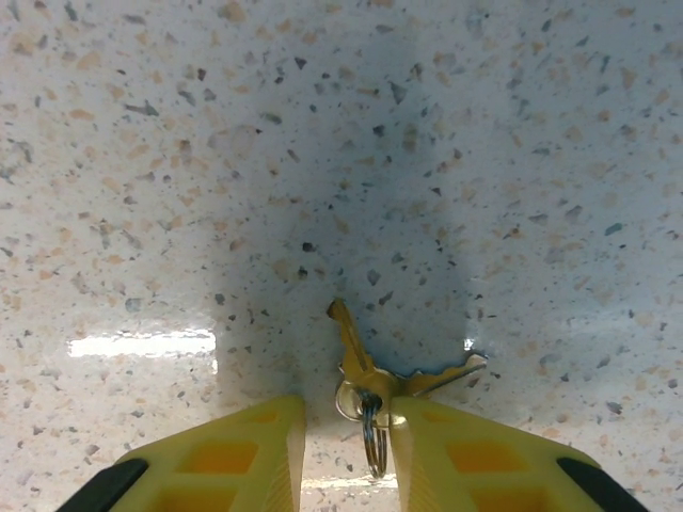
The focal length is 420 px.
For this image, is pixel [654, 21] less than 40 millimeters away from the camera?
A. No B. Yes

A

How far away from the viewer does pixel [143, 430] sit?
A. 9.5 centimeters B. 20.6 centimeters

A

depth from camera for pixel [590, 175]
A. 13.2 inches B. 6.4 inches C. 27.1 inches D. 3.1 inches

D

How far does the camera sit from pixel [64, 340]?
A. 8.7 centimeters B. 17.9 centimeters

A

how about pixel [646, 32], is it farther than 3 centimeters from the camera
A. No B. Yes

B

